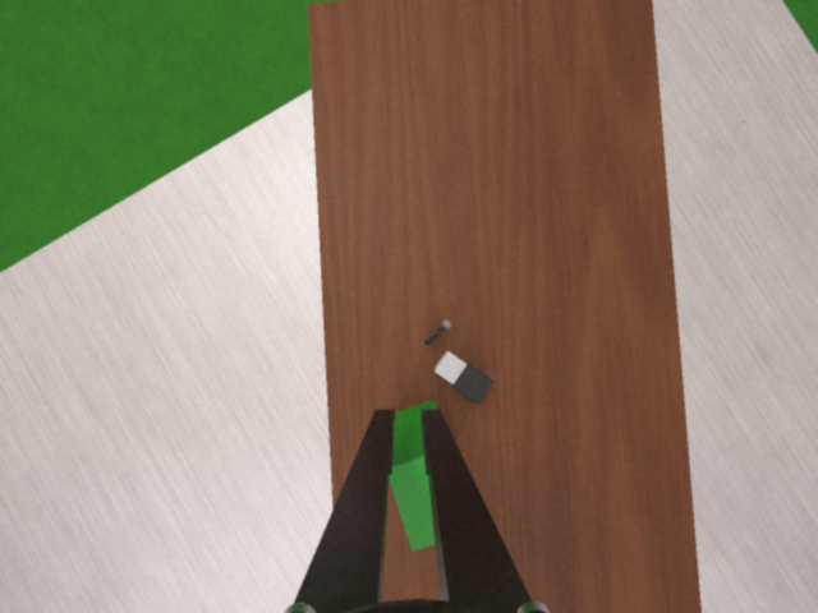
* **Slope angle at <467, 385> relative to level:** 1°
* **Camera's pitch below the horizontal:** 88°
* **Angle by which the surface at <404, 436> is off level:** 90°
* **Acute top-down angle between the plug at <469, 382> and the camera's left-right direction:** 35°
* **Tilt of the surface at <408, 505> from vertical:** 90°
